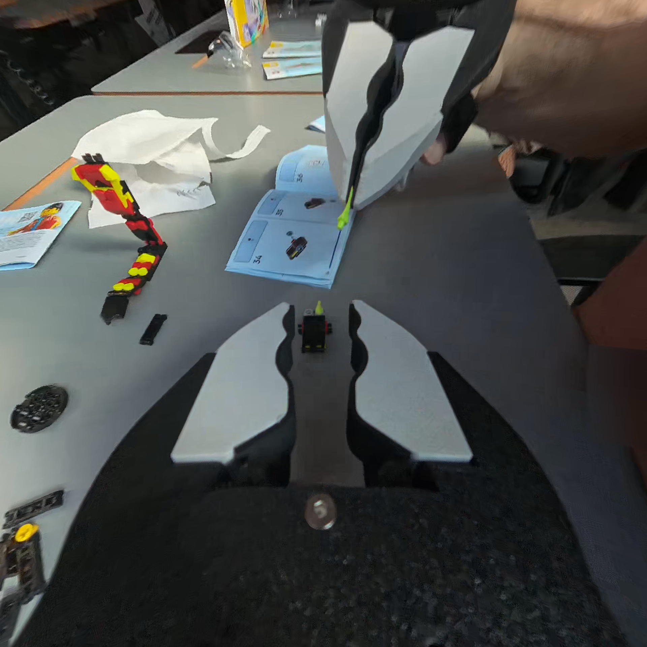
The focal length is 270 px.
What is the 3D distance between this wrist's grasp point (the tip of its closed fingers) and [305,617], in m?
0.117

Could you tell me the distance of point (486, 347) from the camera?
19.9 cm

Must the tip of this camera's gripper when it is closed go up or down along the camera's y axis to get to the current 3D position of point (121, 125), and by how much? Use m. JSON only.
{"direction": "up", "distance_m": 0.221}

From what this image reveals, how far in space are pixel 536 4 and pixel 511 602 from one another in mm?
303

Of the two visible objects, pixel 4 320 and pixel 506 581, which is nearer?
pixel 506 581

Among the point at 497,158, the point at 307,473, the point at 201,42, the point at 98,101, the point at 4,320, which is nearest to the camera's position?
the point at 307,473

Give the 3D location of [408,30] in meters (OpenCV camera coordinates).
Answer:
(0.045, -0.155, 0.144)

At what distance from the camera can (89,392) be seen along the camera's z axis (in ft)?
0.634

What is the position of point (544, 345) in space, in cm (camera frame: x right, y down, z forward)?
(16.0, 1.6, 19.7)

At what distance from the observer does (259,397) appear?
76 millimetres

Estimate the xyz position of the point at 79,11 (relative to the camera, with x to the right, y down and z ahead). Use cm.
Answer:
(-141.0, -179.9, 156.6)

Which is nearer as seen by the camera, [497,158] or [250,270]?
[250,270]

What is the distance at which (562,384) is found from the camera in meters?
0.181

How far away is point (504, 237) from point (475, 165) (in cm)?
13.9

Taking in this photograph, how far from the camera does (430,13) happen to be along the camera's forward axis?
134 millimetres

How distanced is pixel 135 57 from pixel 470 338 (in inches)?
138.51

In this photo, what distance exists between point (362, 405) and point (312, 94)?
62.3 centimetres

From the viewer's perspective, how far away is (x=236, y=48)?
571 mm

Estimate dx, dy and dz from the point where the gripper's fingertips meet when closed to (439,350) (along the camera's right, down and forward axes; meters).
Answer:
(0.086, 0.029, 0.055)

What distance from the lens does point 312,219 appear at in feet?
0.895

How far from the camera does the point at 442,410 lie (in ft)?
0.239

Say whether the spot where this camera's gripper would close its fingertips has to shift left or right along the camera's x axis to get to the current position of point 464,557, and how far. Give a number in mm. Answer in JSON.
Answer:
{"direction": "right", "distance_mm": 23}

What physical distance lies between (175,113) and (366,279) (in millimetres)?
511

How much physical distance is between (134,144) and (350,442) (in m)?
0.391

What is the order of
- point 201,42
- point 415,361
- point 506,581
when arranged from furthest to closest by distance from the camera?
point 201,42 > point 415,361 > point 506,581

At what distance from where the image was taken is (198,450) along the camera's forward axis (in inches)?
2.48

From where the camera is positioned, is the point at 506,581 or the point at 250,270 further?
the point at 250,270
